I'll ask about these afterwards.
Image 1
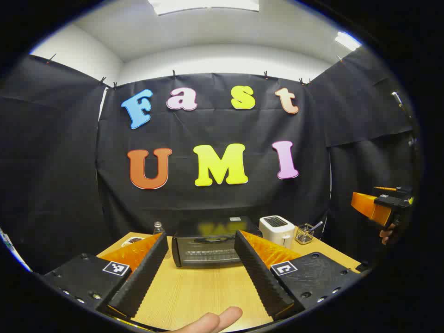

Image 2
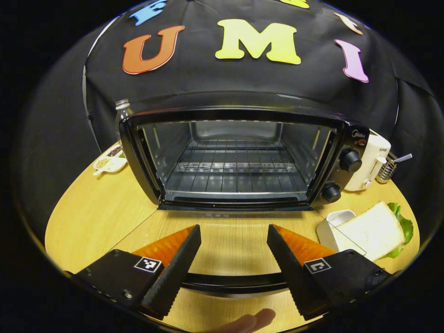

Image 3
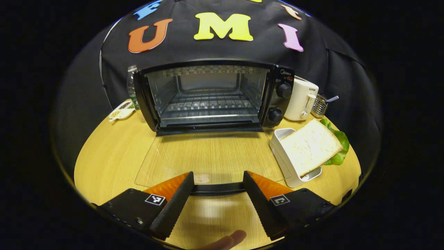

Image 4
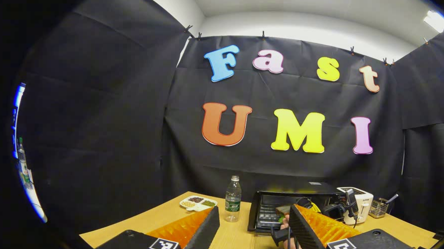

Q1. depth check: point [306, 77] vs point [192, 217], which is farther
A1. Point [306, 77]

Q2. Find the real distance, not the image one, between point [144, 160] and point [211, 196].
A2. 46.6 cm

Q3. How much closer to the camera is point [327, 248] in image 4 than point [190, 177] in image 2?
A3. 23.6 cm

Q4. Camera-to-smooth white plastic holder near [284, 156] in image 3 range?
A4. 18.2 cm

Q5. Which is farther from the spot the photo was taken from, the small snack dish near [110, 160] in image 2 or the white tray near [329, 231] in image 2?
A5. The small snack dish

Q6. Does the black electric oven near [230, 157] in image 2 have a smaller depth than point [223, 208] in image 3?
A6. No

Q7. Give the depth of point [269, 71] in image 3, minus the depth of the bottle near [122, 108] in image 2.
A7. -4.2 cm

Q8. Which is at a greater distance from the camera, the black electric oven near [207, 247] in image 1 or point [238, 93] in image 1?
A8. Point [238, 93] in image 1

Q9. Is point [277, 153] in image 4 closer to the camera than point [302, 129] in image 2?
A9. No

